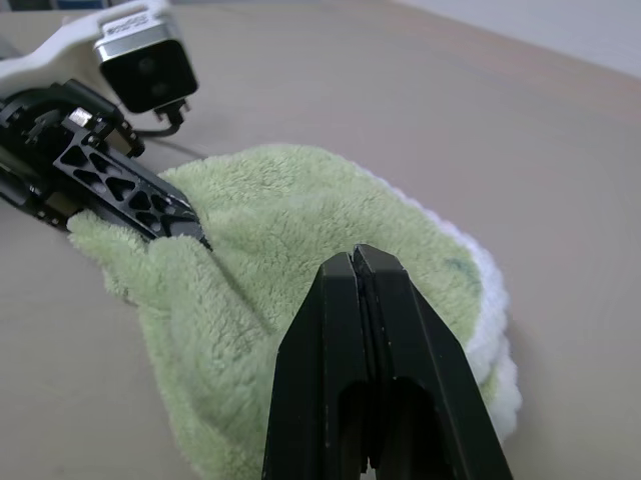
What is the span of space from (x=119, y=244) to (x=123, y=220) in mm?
11

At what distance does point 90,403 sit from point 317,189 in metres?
0.110

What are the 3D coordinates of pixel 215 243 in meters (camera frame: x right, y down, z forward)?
(-0.035, 0.001, 0.138)

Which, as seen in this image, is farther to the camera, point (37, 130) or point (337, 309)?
point (37, 130)

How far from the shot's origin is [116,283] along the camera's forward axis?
0.484 ft

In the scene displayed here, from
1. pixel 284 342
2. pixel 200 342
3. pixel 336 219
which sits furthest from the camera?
pixel 336 219

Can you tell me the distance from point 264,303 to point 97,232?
0.082 meters

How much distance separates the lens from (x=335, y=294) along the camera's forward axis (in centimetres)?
7.2

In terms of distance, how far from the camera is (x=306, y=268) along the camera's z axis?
12.0 centimetres

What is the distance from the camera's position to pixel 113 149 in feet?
0.534

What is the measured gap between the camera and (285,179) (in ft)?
0.486

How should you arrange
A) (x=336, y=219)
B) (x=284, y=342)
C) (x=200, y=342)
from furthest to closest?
1. (x=336, y=219)
2. (x=200, y=342)
3. (x=284, y=342)

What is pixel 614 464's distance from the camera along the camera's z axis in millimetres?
131

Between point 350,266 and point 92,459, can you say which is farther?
point 92,459

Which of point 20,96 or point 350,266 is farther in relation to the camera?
point 20,96

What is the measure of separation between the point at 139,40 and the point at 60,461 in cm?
17.0

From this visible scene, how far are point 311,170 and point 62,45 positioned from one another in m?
0.127

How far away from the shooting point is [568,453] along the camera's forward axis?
5.14 inches

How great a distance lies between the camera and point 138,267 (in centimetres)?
13.6

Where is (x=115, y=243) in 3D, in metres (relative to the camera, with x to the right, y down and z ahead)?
(-0.073, 0.002, 0.144)

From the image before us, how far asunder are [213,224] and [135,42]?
0.102 m

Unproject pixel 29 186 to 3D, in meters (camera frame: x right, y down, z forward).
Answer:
(-0.115, -0.021, 0.157)

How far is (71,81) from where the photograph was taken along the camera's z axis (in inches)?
6.83
